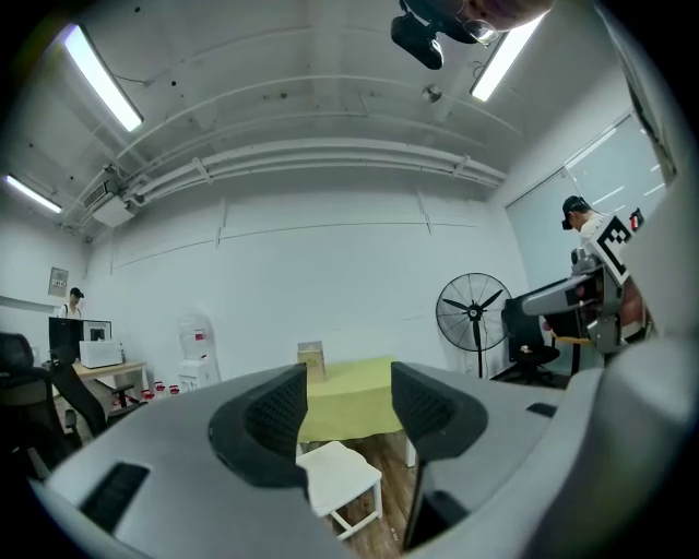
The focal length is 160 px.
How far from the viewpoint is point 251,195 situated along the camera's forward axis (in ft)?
5.838

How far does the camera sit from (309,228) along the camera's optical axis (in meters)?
1.733

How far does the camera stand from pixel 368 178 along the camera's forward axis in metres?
1.949

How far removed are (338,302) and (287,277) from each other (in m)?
0.567

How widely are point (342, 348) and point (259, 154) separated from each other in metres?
2.123

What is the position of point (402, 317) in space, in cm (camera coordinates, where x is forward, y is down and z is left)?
(162.6, 37.2, -54.4)

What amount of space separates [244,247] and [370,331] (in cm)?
162.9

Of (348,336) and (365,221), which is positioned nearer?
(348,336)

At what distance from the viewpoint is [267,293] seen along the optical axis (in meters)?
1.566

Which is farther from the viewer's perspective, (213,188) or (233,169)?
(213,188)

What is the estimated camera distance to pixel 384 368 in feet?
3.857

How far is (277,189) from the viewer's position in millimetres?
1819

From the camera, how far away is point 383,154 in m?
1.488

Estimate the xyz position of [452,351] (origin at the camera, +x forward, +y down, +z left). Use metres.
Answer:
(1.597, 0.788, -1.159)

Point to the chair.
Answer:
(341,476)

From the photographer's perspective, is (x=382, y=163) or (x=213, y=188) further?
(x=213, y=188)

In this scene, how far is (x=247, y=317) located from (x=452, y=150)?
377.4 centimetres

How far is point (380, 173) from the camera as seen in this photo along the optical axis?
1.988 m
